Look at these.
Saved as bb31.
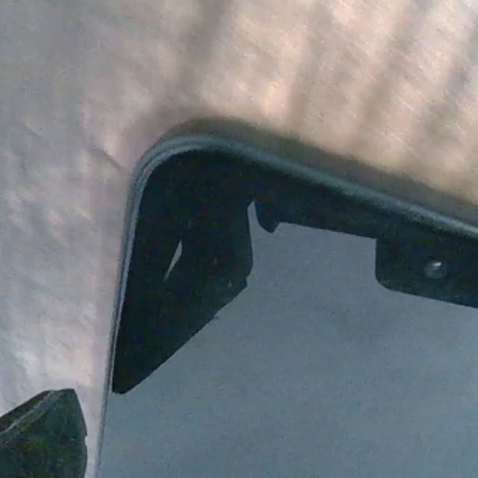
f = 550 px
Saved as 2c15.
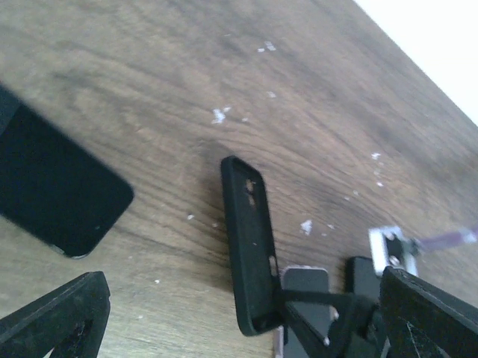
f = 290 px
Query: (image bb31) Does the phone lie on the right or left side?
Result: right
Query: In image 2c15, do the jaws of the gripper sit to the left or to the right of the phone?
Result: right
